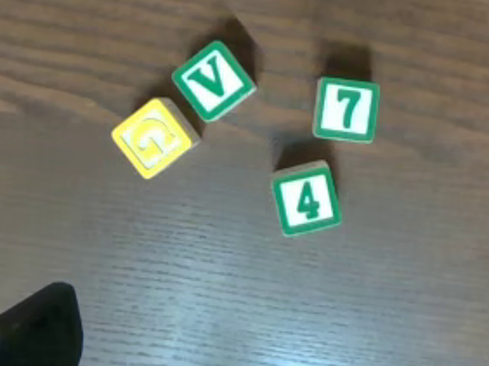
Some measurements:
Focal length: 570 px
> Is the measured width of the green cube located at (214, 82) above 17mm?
yes
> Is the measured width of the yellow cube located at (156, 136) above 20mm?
yes
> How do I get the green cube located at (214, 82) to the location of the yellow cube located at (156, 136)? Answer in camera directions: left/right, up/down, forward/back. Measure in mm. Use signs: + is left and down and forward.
29, 27, 0
